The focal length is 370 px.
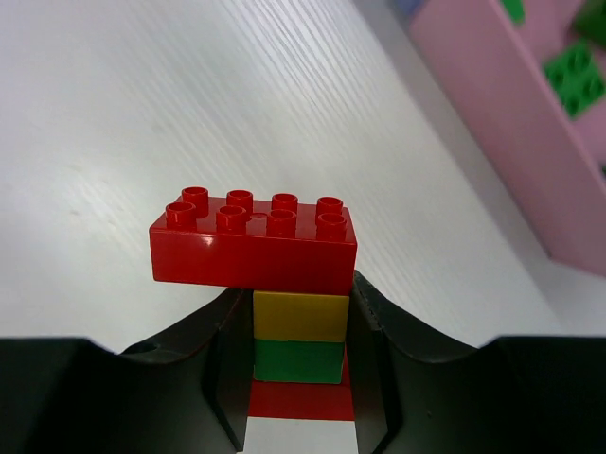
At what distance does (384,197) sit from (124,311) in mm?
165

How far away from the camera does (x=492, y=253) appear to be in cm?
22.0

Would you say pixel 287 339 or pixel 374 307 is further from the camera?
pixel 287 339

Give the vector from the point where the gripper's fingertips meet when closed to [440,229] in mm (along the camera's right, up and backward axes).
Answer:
(82, 19, -68)

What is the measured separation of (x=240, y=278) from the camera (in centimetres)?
11.8

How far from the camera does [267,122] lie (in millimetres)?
206

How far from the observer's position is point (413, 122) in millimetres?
209

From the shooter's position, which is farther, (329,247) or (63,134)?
(63,134)

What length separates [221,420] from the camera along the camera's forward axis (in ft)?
0.264

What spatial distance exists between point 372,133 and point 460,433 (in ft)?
0.601

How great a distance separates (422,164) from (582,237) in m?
0.086

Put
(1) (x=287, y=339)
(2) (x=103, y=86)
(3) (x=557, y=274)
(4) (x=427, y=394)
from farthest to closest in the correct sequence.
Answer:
(3) (x=557, y=274)
(2) (x=103, y=86)
(1) (x=287, y=339)
(4) (x=427, y=394)

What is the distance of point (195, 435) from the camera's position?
67 mm

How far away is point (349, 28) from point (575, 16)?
0.396 ft

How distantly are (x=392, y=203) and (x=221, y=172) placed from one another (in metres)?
0.099

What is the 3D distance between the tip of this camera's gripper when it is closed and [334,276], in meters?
0.034

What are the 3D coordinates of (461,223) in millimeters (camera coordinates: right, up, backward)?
(95, 1, -217)

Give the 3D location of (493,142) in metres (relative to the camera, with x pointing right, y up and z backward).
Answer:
(0.104, 0.045, -0.198)

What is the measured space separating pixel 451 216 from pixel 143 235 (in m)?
0.177

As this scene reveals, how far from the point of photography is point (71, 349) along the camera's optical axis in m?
0.036

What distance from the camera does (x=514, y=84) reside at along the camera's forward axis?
0.506 ft

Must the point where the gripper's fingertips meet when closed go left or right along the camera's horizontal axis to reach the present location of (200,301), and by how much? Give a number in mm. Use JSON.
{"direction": "left", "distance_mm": 58}

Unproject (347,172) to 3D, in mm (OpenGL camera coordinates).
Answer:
(27, 30, -211)

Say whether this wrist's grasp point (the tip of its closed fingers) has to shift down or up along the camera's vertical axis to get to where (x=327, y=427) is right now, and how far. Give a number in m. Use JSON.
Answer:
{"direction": "down", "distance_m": 0.105}

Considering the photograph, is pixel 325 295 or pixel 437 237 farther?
pixel 437 237

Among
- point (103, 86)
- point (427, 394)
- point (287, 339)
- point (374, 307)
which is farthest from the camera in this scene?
point (103, 86)

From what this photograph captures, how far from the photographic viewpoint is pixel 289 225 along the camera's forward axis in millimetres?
117
